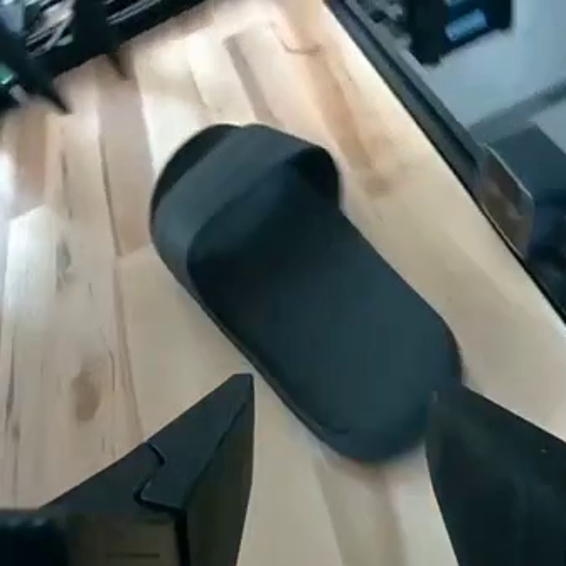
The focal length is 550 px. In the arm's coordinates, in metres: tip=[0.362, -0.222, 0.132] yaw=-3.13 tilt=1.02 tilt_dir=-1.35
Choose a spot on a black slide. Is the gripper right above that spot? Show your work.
Black slide: at (304, 320)
Where the gripper would land: (440, 555)
Error right in the image ≈ -0.047 m
Error up in the image ≈ 0.107 m
Image right, in the arm's axes = (cos(yaw), sin(yaw)) = (cos(-3.13), sin(-3.13)) = (-1.000, -0.012)
Image up, in the arm's axes = (-sin(yaw), cos(yaw)) = (0.012, -1.000)
Move = error right · image right + error up · image up = -0.047 · (-1.000, -0.012) + 0.107 · (0.012, -1.000) = (0.048, -0.106) m
Target = tip + move = (0.362, -0.222) + (0.048, -0.106) = (0.410, -0.328) m
Distance to move = √(0.048² + (-0.106)²) = 0.116 m
Lined up (within 0.02 m)? 0.116 ≥ 0.02, so no
